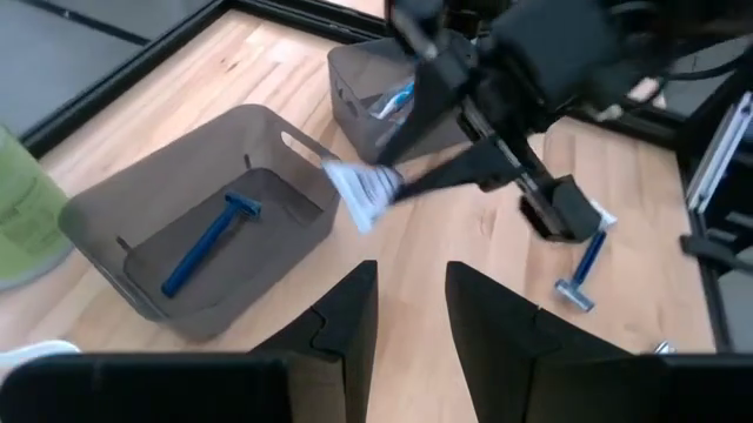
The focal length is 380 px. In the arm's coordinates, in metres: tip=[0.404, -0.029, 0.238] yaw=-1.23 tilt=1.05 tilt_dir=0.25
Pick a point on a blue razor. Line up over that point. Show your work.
Blue razor: at (210, 243)
Spot straight below the gripper: below the picture
Error right in the picture ≈ -0.135 m
Error up in the picture ≈ 0.148 m
Picture right, in the arm's axes = (cos(yaw), sin(yaw)) = (cos(-1.23), sin(-1.23)) = (0.334, -0.942)
Picture up, in the arm's axes = (-sin(yaw), cos(yaw)) = (0.942, 0.334)
Move = error right × picture right + error up × picture up = -0.135 × (0.334, -0.942) + 0.148 × (0.942, 0.334) = (0.094, 0.177) m
Target = tip + move = (0.404, -0.029) + (0.094, 0.177) = (0.498, 0.148) m
Length of the move = √(0.094² + 0.177²) = 0.200 m
Lined up before moving (within 0.02 m)? 0.200 ≥ 0.02, so no
